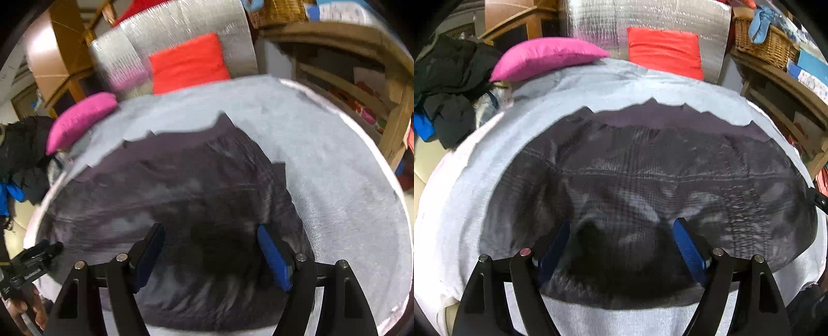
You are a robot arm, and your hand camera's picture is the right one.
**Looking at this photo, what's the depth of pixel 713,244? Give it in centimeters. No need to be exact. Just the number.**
11

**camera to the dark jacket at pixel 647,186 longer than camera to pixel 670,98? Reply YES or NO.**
NO.

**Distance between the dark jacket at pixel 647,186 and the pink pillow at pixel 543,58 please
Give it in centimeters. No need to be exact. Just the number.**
49

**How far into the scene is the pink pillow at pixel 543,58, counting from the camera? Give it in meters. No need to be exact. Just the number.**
0.34

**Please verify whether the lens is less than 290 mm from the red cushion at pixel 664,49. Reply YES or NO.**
NO.

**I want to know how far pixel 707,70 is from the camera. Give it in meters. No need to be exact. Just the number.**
0.72

